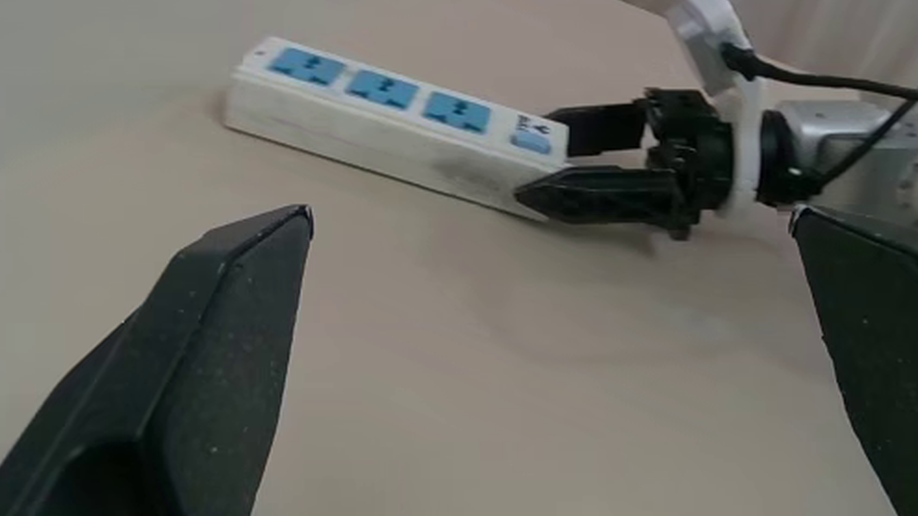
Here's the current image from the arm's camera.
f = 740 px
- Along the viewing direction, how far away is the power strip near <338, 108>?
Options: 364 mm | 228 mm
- 364 mm
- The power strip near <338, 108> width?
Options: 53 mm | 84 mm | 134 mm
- 53 mm
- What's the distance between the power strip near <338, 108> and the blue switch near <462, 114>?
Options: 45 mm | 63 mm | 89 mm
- 63 mm
